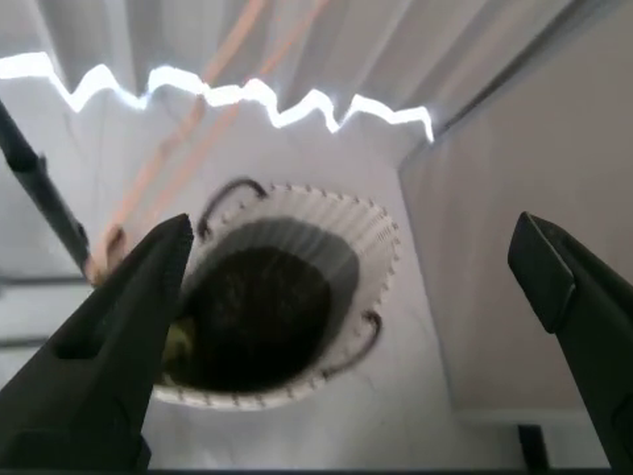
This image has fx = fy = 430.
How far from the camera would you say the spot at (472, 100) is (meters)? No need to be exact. 1.31 m
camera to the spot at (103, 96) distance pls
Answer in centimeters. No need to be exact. 122 cm
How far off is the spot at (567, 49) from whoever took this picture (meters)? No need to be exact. 0.94 m
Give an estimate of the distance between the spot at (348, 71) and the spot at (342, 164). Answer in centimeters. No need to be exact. 29 cm
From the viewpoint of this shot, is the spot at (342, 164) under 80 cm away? no
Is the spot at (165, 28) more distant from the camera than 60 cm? yes
